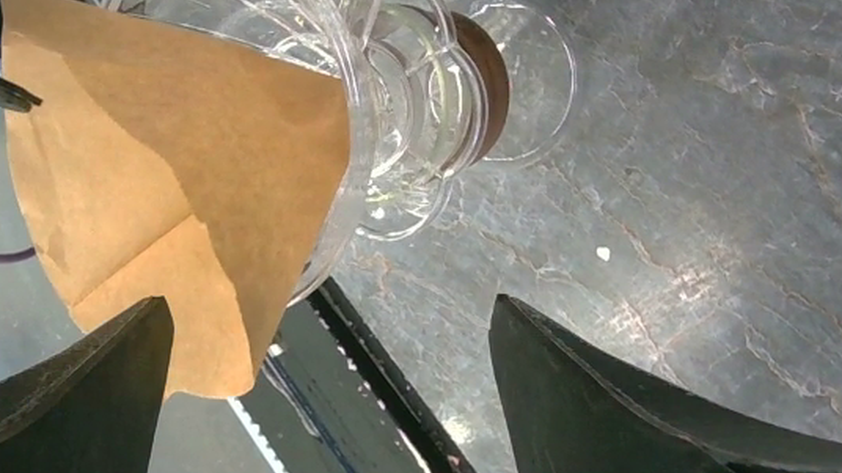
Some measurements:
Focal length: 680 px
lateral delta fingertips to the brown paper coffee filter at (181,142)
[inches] Left: 1.4 in.
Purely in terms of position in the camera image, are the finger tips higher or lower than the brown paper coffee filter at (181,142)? Lower.
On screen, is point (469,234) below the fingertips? No.
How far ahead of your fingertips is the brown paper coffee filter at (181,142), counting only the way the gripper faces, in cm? 4.4 cm.
